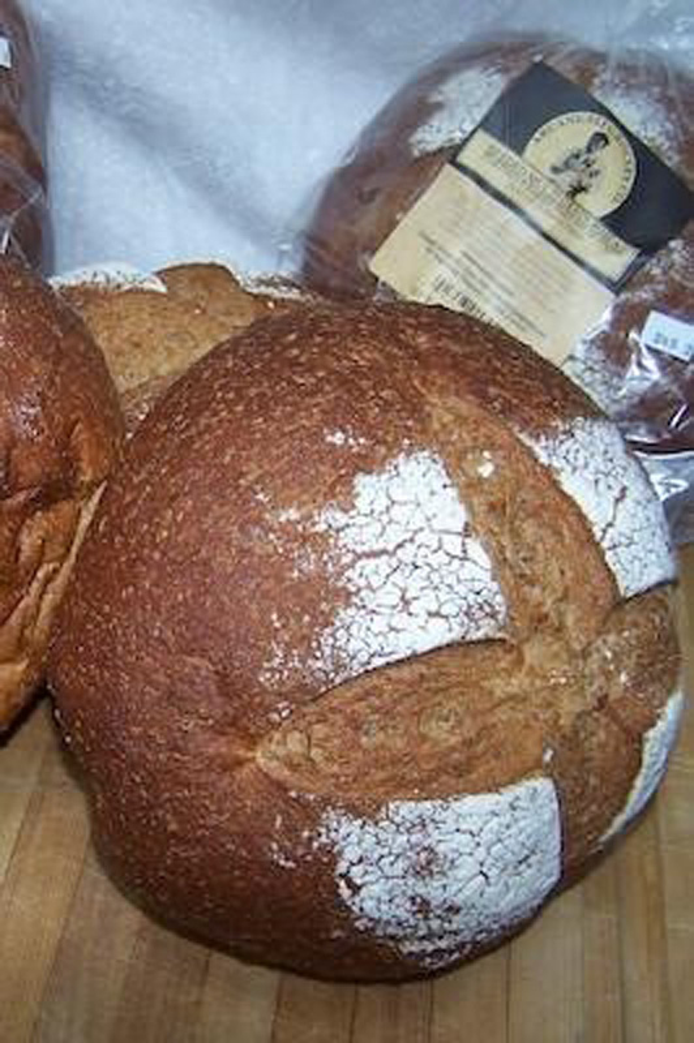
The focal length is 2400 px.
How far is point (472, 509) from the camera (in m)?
0.891
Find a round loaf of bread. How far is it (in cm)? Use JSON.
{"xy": [368, 643], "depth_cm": 86.6}
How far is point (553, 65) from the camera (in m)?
1.135
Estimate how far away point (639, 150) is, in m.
1.104
